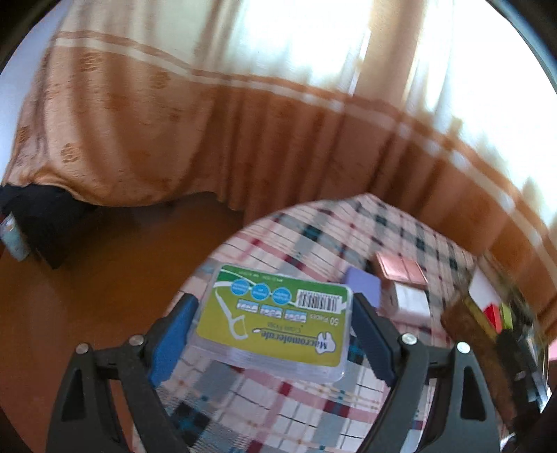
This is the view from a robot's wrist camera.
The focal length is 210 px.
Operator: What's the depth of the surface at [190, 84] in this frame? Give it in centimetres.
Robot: 71 centimetres
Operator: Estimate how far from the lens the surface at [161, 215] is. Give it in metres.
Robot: 1.07 metres
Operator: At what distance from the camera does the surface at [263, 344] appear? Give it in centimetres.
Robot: 8 centimetres
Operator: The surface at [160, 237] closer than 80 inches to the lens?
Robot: Yes
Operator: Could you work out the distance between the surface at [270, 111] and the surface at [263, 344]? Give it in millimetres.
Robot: 797 millimetres
